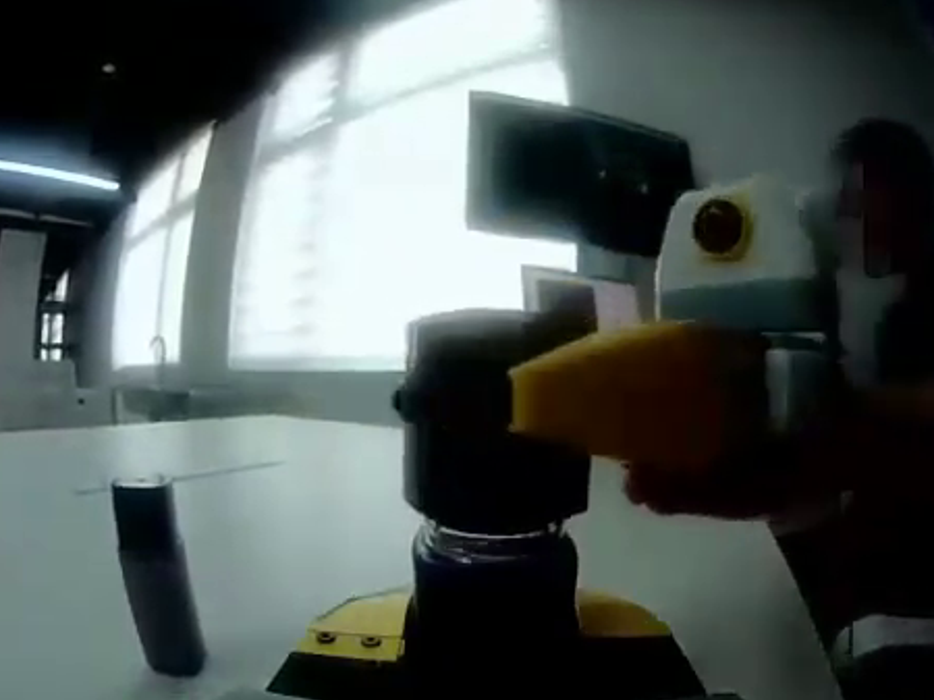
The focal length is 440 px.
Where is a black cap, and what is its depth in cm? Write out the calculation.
Position in the image: (480, 478)
Edges: (491, 312), (491, 532)
Size in the image = 532 - 312 = 220 px
True size ~ 3.9 cm
Distance = focal length * true size / size in the image = 440 * 3.9 / 220 = 7.8 cm
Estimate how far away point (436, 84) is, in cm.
148.5
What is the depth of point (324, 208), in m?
1.737
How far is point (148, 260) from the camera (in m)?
2.587
